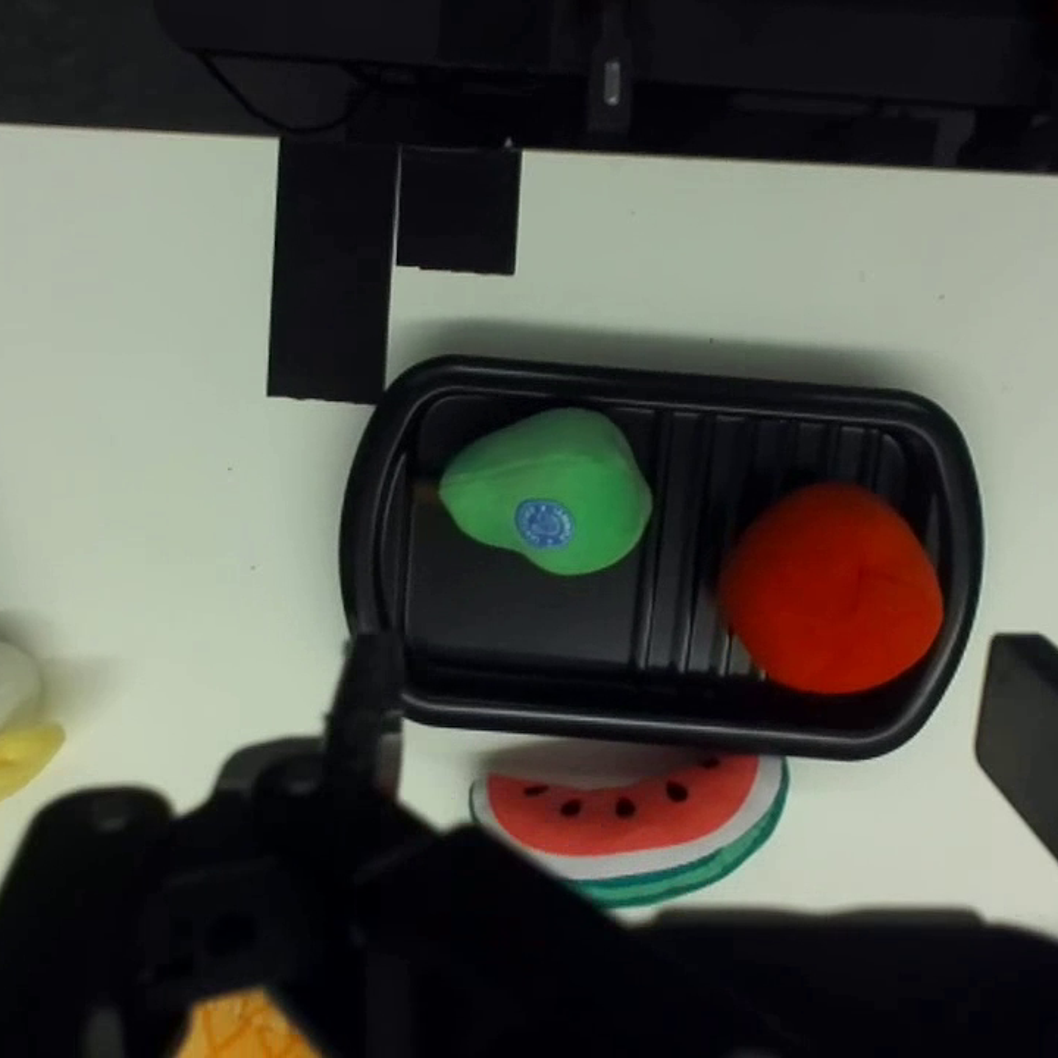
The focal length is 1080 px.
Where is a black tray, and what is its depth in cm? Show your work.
Location: (595, 656)
Opposite edges: (342, 533), (978, 583)
Apparent size = √((978 - 342)² + (583 - 533)²) = 638 px
True size ≈ 25.7 cm
Depth = focal length · true size / apparent size = 1080 · 25.7 / 638 = 43.5 cm
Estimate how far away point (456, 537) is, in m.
0.461
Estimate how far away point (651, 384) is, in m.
0.429
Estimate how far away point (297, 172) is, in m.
0.446
